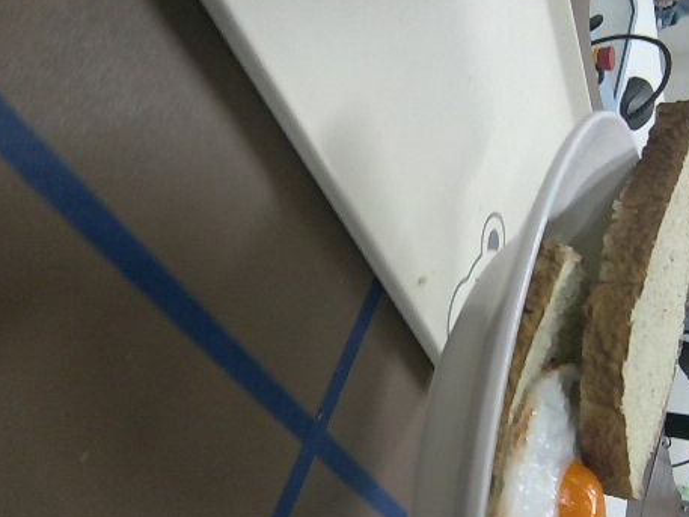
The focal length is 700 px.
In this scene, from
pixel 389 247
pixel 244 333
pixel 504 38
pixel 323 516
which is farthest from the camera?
pixel 504 38

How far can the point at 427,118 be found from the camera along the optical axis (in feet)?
1.078

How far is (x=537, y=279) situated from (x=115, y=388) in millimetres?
116

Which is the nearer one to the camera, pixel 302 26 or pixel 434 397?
pixel 434 397

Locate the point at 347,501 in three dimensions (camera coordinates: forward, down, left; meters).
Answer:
(0.295, 0.103, -0.001)

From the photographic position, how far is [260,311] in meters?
0.240

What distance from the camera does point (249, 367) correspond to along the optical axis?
0.237 m

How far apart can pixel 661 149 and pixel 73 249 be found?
0.170 m

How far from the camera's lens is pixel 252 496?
0.797ft

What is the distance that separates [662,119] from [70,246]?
179mm

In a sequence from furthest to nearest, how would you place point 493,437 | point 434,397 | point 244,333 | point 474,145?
point 474,145, point 244,333, point 434,397, point 493,437

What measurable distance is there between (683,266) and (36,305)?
0.194m

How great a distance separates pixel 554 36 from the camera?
1.553ft

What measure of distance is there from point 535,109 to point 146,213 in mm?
326

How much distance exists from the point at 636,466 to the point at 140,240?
6.06 inches

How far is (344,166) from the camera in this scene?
0.273m

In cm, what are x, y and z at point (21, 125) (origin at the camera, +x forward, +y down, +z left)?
(16.7, -3.0, 7.3)

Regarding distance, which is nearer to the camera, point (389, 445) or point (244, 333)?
point (244, 333)

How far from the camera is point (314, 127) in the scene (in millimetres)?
255

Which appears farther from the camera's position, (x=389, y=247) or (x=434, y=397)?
(x=389, y=247)

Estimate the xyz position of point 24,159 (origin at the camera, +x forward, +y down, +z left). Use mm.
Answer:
(168, -23, 73)

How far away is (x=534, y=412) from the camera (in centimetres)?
17.1

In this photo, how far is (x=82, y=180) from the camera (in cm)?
18.0
